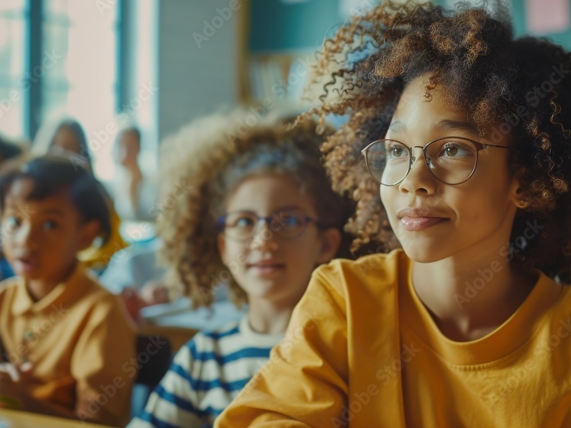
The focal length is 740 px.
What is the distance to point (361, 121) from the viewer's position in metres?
1.15

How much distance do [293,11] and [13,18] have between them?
2.19m

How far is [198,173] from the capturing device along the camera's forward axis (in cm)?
172

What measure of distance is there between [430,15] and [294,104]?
968mm

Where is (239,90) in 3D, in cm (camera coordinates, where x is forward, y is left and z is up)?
(622, 38, 103)

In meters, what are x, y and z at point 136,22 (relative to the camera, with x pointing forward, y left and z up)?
(5.55, 1.10, 1.42)

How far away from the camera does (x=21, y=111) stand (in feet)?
16.1

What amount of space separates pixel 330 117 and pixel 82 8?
4374 millimetres

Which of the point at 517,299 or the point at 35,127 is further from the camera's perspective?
the point at 35,127

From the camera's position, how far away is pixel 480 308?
41.9 inches

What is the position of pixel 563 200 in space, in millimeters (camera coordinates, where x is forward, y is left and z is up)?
(1061, -403, 19)

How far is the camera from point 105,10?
211 inches

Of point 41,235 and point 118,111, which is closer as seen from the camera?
point 41,235

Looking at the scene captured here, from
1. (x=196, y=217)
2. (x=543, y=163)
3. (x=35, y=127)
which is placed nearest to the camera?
(x=543, y=163)

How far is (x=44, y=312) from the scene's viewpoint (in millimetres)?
1863

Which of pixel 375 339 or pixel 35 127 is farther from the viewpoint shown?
pixel 35 127

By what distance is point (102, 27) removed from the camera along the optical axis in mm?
5373

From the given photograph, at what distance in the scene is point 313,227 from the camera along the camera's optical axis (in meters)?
1.51

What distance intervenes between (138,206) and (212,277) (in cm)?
256

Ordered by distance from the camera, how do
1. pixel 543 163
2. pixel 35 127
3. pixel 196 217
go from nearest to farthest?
pixel 543 163
pixel 196 217
pixel 35 127

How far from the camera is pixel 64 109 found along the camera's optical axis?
16.8 feet

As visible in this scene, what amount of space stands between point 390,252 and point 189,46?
16.0 ft

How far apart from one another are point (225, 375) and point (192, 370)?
0.27 ft
